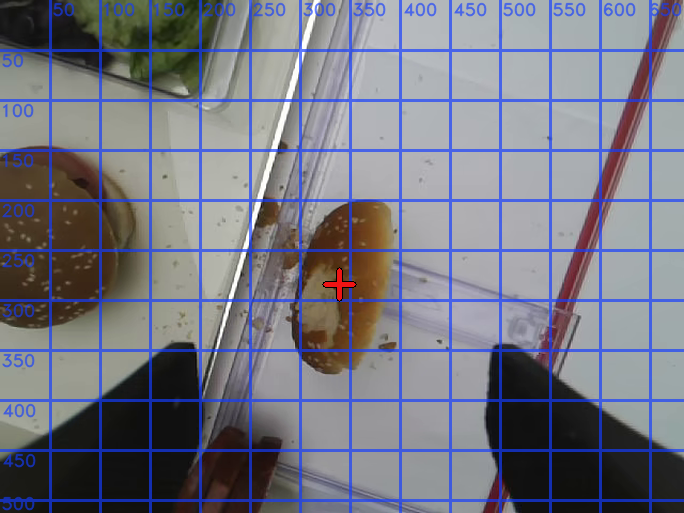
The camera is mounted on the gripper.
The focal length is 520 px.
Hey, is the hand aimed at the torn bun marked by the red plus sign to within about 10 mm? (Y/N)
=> N.
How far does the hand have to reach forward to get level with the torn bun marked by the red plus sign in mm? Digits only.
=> 108
